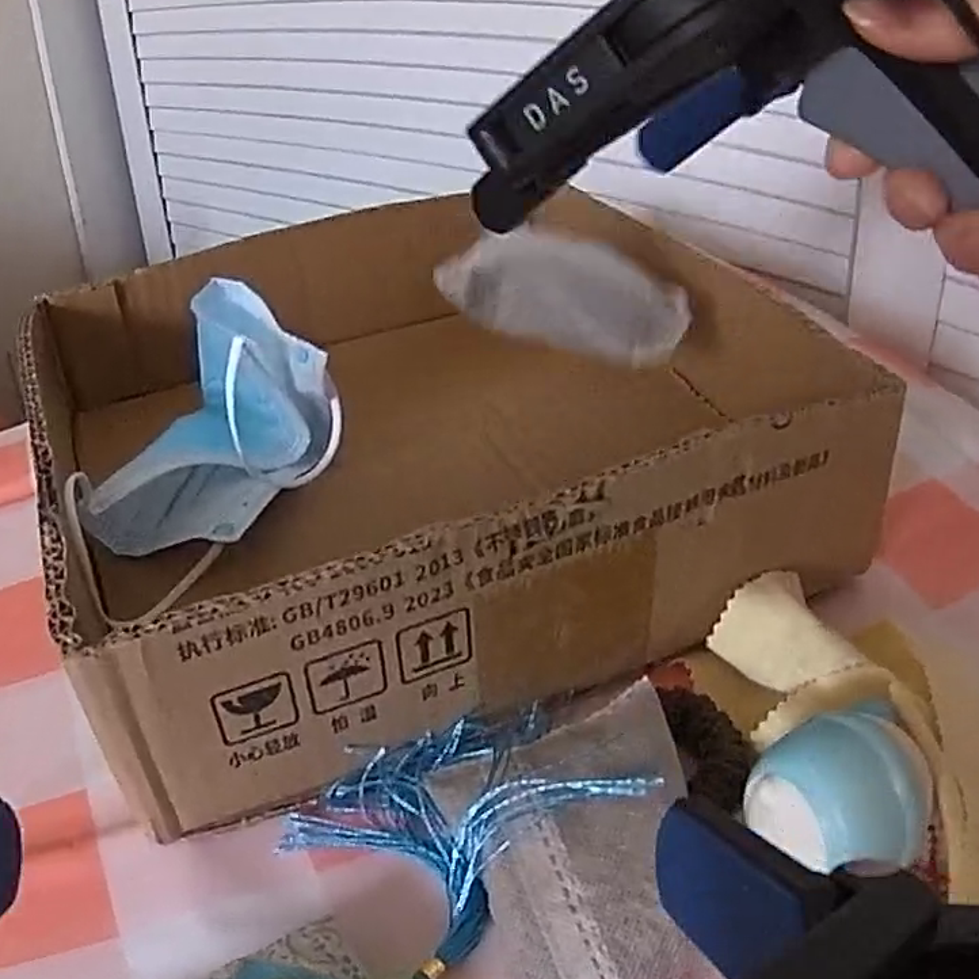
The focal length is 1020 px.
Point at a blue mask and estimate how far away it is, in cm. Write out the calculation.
Pixel: (263, 431)
Edge pixels: (152, 552), (290, 335)
Span in the image = √((290 − 152)² + (552 − 335)²) = 257 px
Real span ≈ 8.5 cm
Depth = focal length × real span ÷ span in the image = 1020 × 8.5 ÷ 257 = 33.7 cm
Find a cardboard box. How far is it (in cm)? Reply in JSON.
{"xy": [526, 522], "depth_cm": 24.1}
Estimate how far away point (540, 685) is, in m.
0.277
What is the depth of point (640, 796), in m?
0.226
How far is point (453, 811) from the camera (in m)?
0.252
